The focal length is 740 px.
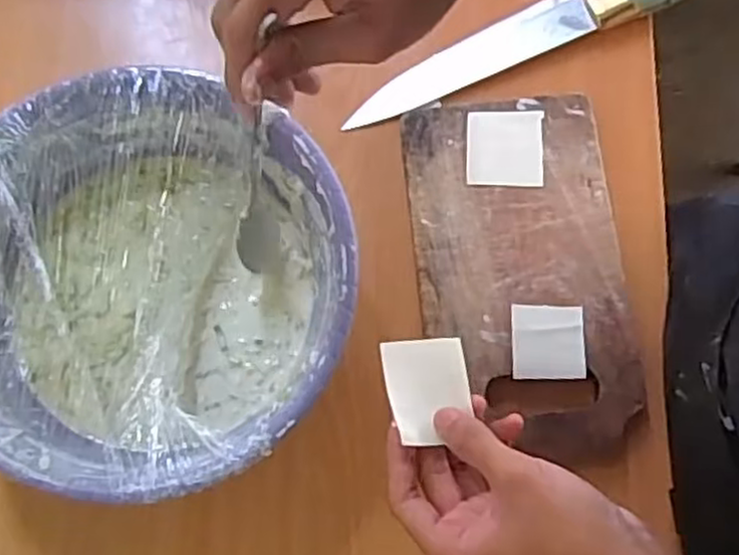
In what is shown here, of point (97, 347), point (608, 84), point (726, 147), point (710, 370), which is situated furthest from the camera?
point (726, 147)

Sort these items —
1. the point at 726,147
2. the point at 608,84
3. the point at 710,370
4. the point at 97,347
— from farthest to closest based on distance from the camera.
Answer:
the point at 726,147
the point at 608,84
the point at 97,347
the point at 710,370

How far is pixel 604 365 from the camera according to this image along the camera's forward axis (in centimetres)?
46.8

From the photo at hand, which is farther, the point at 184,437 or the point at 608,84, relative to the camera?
the point at 608,84

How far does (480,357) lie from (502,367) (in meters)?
0.015

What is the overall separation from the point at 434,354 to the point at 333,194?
10.5cm

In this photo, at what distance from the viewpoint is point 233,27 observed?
0.955 feet

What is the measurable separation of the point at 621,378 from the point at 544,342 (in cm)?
5.0

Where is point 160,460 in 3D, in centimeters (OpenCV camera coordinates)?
(-11.0, 9.6, 38.0)

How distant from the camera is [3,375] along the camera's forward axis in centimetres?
38.6

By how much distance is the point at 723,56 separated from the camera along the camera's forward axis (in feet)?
5.075

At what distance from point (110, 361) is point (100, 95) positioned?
160mm

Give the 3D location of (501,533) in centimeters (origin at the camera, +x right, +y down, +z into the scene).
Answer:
(6.1, 11.8, 33.7)

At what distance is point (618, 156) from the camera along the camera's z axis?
53.6cm

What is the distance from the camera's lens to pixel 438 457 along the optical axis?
388mm

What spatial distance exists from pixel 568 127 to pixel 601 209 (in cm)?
6.4

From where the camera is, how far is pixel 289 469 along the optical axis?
47.7 cm

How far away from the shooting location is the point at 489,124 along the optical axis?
1.685ft

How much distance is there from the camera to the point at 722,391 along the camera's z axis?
0.373 meters

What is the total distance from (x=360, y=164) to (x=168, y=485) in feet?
0.836

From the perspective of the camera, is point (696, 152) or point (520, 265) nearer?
point (520, 265)

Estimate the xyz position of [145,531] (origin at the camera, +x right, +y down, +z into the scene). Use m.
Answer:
(-0.141, 0.159, 0.451)

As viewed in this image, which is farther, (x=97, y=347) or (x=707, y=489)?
(x=97, y=347)
